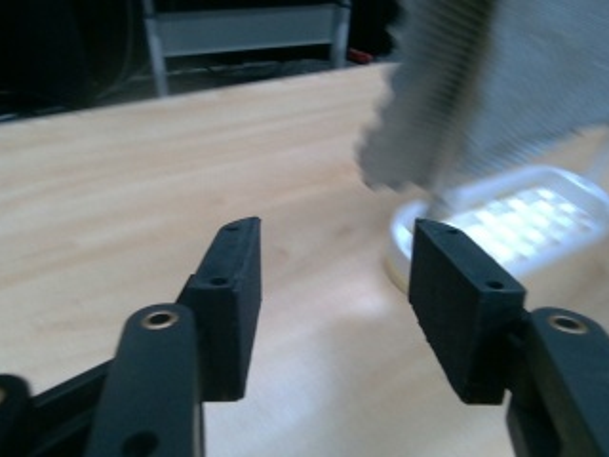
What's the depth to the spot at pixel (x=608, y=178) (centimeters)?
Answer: 34.6
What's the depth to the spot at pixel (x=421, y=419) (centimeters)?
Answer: 18.8
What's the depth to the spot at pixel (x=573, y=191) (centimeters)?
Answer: 29.2
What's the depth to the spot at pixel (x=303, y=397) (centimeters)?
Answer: 19.2
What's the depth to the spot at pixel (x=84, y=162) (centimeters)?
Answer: 31.6
